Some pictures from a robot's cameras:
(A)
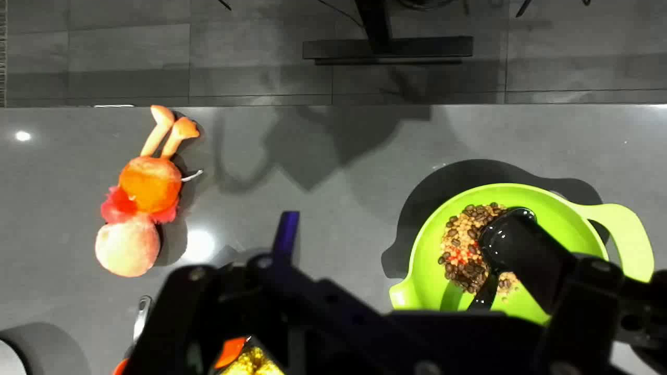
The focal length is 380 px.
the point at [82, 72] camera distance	159.1 centimetres.
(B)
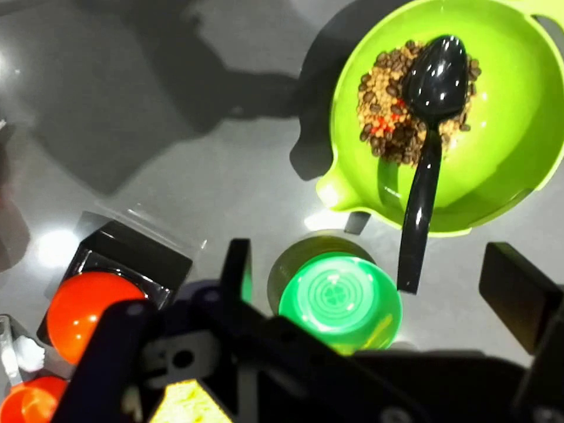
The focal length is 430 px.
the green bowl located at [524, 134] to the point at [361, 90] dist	15.0 centimetres.
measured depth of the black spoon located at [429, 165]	34.7 centimetres.
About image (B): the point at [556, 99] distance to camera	33.9 centimetres.
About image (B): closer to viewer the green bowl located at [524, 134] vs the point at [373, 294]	The green bowl located at [524, 134].
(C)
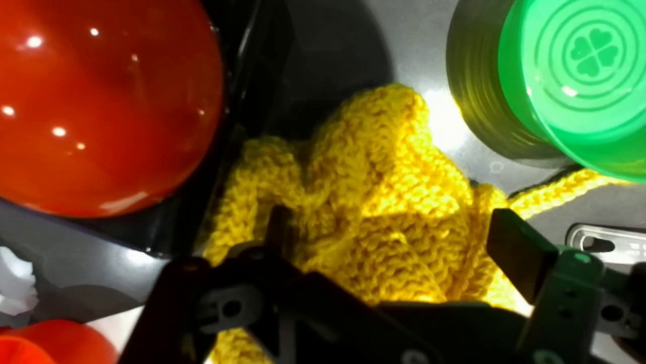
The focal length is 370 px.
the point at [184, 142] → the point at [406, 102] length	10.3 centimetres.
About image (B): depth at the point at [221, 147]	42.6 centimetres.
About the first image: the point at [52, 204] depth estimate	60.2 centimetres.
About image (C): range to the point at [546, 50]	18.9 centimetres.
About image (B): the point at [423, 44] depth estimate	38.1 centimetres.
